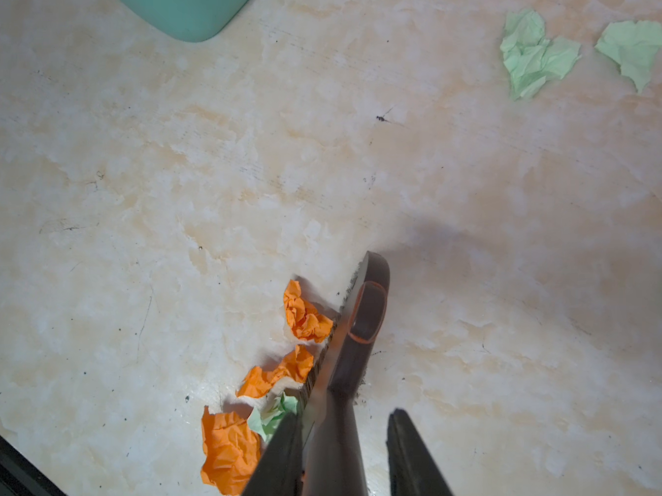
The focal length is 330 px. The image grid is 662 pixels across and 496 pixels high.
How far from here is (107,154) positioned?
360 millimetres

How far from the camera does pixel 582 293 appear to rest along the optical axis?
25.4 cm

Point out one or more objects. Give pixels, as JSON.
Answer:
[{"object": "brush", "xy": [358, 316]}]

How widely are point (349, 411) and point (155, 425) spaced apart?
0.25 metres

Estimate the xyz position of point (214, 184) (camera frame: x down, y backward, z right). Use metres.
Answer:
(-0.059, -0.330, -0.114)

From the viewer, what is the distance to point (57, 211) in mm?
359

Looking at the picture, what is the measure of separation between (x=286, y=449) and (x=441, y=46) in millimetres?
346

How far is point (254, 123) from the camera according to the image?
0.33 metres

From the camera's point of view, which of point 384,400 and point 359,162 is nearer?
point 384,400

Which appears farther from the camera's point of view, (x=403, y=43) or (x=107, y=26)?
(x=107, y=26)

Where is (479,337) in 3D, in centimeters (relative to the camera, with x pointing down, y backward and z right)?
(6.7, -26.3, 11.9)

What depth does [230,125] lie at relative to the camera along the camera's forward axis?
33.8 centimetres

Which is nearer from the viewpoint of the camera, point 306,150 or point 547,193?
point 547,193

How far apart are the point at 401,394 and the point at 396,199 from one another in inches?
6.05

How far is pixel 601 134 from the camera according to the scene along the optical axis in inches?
10.67

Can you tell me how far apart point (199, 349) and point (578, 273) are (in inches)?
12.79

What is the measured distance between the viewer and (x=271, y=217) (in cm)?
31.3

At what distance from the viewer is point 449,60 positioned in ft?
1.01
